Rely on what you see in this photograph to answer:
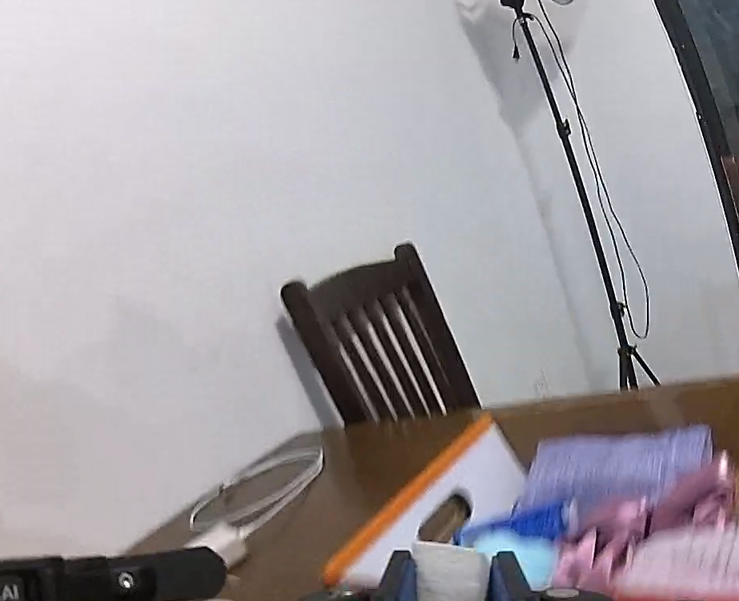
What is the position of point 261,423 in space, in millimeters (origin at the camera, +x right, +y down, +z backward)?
(-171, 187, -905)

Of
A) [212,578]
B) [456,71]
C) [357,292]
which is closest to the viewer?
[212,578]

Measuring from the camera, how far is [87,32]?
79.6cm

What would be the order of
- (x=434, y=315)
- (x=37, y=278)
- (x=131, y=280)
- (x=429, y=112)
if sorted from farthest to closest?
(x=429, y=112) > (x=434, y=315) > (x=131, y=280) > (x=37, y=278)

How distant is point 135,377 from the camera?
0.763 meters

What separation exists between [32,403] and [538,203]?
1.640 m

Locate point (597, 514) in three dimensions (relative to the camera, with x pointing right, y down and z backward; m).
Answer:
(0.130, 0.120, -0.306)

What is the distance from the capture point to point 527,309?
170.4 cm

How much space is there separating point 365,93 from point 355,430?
2.700 ft

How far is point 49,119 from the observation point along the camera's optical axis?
2.396 ft

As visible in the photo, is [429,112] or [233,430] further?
[429,112]

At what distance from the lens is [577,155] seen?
5.771 ft

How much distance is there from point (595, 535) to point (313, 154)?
0.972m

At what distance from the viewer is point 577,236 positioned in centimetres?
185.2

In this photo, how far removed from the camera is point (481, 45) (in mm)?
1861

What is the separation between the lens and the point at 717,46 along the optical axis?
1538mm

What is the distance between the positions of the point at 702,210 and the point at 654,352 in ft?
1.636

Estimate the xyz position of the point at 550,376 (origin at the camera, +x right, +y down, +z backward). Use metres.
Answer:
(0.547, 0.223, -1.731)

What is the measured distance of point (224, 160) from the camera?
96.7cm

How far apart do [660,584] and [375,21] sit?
147.6cm

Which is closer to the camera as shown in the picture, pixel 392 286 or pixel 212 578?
pixel 212 578

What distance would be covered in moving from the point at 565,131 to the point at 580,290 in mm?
555

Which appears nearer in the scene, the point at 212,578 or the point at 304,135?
the point at 212,578
